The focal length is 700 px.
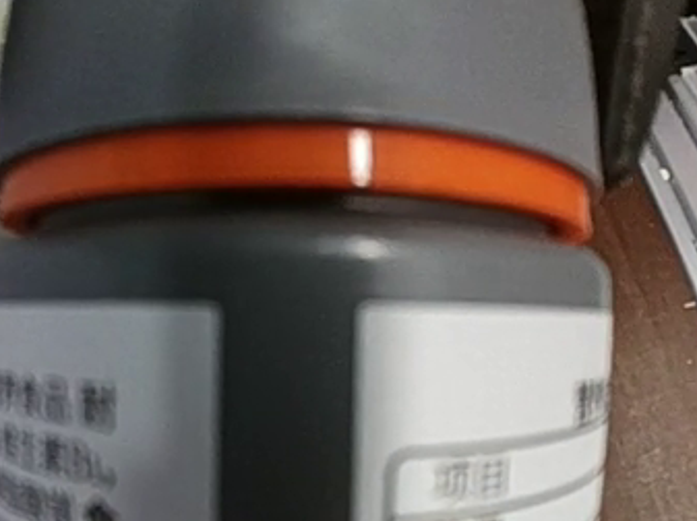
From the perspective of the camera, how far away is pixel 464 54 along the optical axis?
0.04 m

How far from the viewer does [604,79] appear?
71 millimetres

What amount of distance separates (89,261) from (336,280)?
14mm

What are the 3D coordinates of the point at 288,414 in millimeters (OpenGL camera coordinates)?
(-3, -8, -36)

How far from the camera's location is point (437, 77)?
42mm

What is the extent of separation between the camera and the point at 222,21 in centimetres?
3.9

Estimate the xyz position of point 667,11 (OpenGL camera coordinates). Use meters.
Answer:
(0.035, 0.027, -0.068)

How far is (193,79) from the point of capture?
0.04 metres

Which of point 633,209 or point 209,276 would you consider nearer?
point 209,276

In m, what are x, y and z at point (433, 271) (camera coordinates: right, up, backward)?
(0.005, -0.001, -0.038)

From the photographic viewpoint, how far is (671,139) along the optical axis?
401 mm

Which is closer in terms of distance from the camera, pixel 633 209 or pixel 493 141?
pixel 493 141

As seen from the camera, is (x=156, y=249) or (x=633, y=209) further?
(x=633, y=209)

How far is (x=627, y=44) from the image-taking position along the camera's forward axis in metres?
0.07

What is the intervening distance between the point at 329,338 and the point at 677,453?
12.57 inches

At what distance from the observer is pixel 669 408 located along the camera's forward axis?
1.027 ft

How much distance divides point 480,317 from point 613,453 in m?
0.31

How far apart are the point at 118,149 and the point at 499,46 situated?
0.086 feet

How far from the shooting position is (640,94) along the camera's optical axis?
7.1 centimetres

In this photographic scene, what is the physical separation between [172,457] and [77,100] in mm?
23
